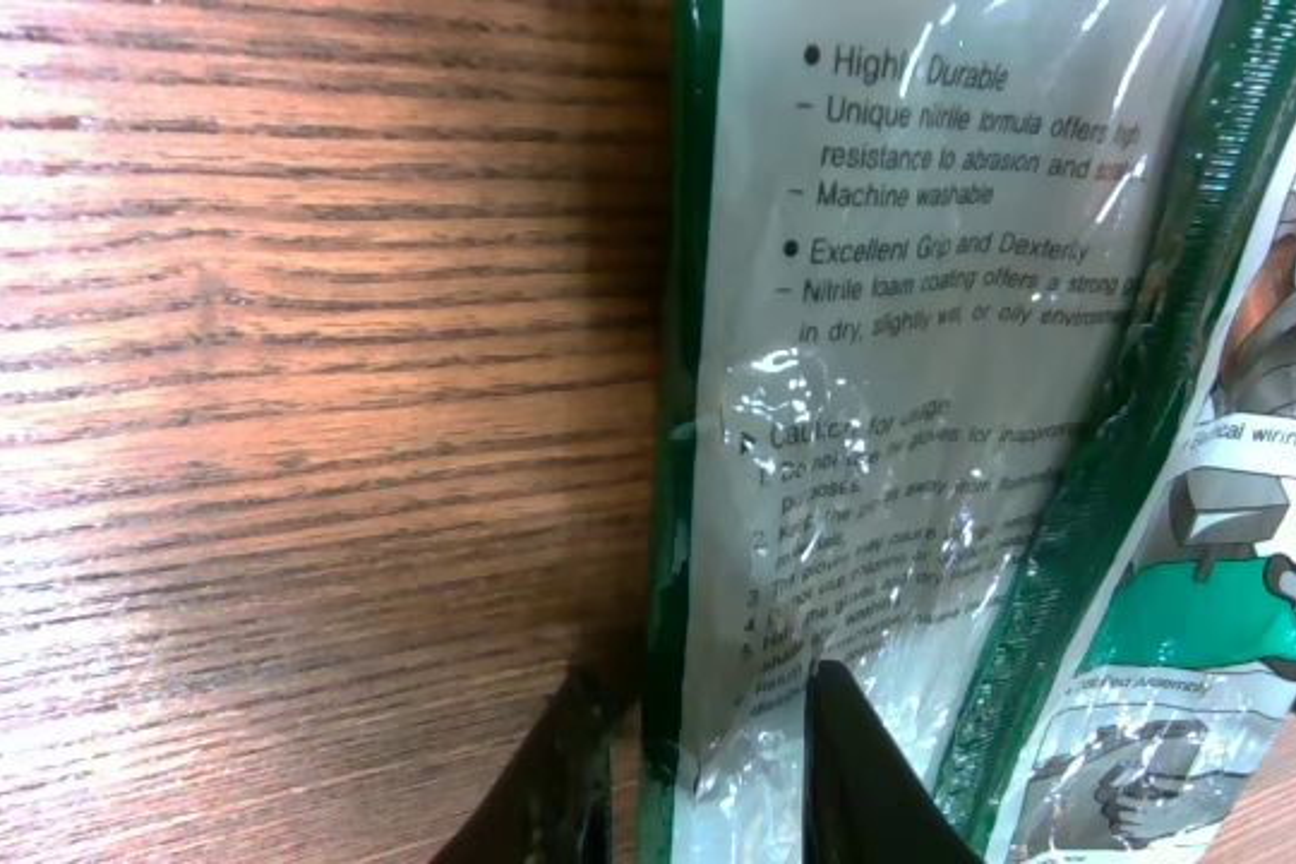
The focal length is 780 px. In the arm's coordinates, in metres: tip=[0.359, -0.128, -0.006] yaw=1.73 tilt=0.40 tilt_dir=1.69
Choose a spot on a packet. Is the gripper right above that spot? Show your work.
Packet: at (925, 142)
Spot straight below the gripper: (718, 709)
Offset right in the image ≈ 0.021 m
Offset up in the image ≈ 0.064 m
Image right, in the arm's axes = (cos(yaw), sin(yaw)) = (cos(1.73), sin(1.73)) = (-0.159, 0.987)
Image up, in the arm's axes = (-sin(yaw), cos(yaw)) = (-0.987, -0.159)
Move = offset right × image right + offset up × image up = 0.021 × (-0.159, 0.987) + 0.064 × (-0.987, -0.159) = (-0.067, 0.011) m
Target = tip + move = (0.359, -0.128) + (-0.067, 0.011) = (0.292, -0.117) m
Distance to move = √((-0.067)² + 0.011²) = 0.068 m
Lined up (within 0.02 m)? 0.068 ≥ 0.02, so no
